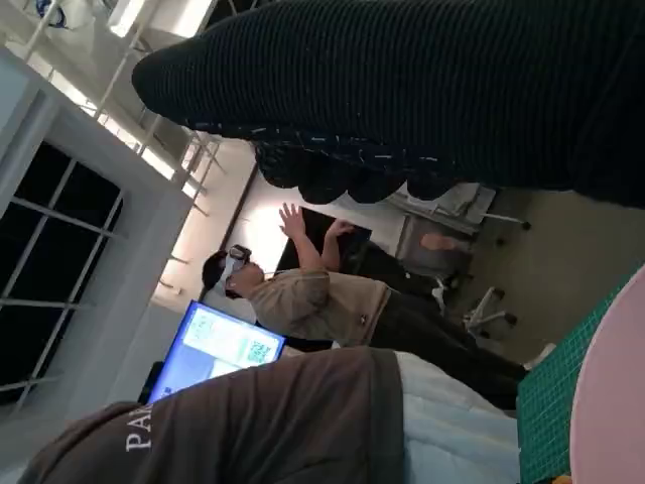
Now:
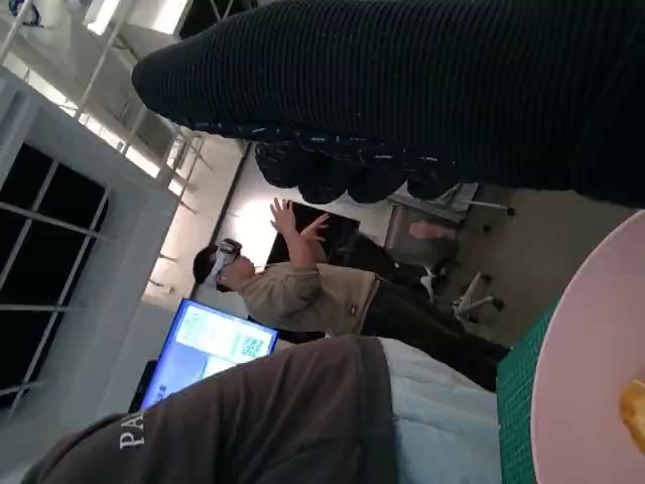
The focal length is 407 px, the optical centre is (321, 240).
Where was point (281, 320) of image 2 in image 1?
[290, 326]
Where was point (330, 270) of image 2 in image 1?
[340, 279]
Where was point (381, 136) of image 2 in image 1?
on the gripper
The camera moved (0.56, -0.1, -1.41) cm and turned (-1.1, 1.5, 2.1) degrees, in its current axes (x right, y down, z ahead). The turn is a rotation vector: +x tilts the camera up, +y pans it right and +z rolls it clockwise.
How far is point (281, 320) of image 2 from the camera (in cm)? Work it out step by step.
Same point in image 1: (290, 326)
Lens distortion: small
Corrected for the turn = (290, 326) rotated by (1.1, -1.5, -2.1) degrees = (282, 319)
Parallax in x = 282 - 281 = 1 px, too small to triangulate
Estimated depth ≈ 146.5 cm
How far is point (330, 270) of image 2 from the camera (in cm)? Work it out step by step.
Same point in image 1: (340, 279)
Lens distortion: small
Corrected for the turn = (340, 279) rotated by (1.1, -1.5, -2.1) degrees = (331, 271)
Parallax in x = 331 - 330 = 1 px, too small to triangulate
Estimated depth ≈ 150.9 cm
